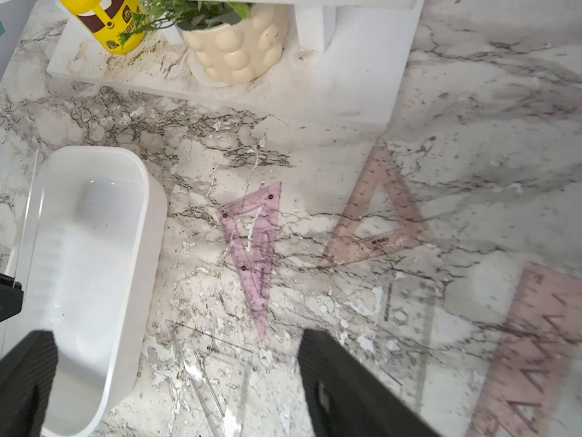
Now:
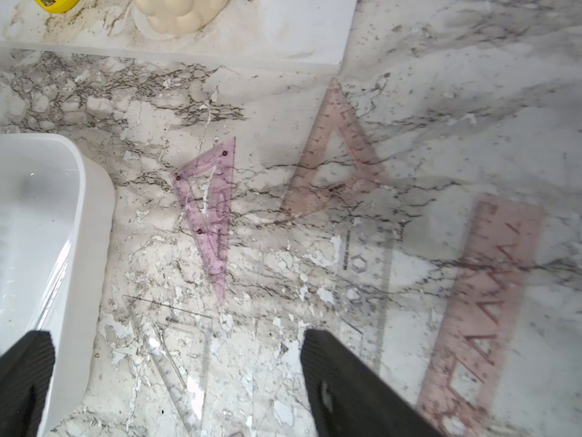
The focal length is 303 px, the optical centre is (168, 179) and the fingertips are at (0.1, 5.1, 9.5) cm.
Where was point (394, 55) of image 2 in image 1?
[440, 120]
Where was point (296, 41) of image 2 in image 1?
[344, 100]
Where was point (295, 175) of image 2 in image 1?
[339, 225]
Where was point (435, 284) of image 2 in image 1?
[477, 346]
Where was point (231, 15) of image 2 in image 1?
[282, 70]
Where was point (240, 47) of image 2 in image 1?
[290, 101]
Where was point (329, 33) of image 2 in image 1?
[377, 96]
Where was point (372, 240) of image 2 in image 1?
[414, 295]
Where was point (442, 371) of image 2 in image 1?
[484, 433]
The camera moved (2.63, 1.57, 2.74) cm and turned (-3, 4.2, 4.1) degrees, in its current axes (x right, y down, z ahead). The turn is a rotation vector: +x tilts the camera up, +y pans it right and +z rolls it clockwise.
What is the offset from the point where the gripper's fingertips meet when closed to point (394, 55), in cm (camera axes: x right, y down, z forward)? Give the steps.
In image 1: (440, 120)
Lens distortion: small, but non-square pixels can throw off triangulation
Depth ≈ 23.0 cm
Right of the camera ≈ 17.1 cm
Down from the camera ≈ -8.8 cm
Offset = (right, down, depth) − fingertips = (17.1, -8.8, 23.0) − (0.1, 5.1, 9.5) = (17.0, -13.9, 13.5) cm
Between the fingers? no
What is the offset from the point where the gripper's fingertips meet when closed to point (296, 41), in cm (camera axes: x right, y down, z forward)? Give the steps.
In image 1: (344, 100)
Lens distortion: small, but non-square pixels can throw off triangulation
Depth ≈ 24.7 cm
Right of the camera ≈ 10.4 cm
Down from the camera ≈ -10.5 cm
Offset = (right, down, depth) − fingertips = (10.4, -10.5, 24.7) − (0.1, 5.1, 9.5) = (10.3, -15.6, 15.2) cm
Between the fingers? no
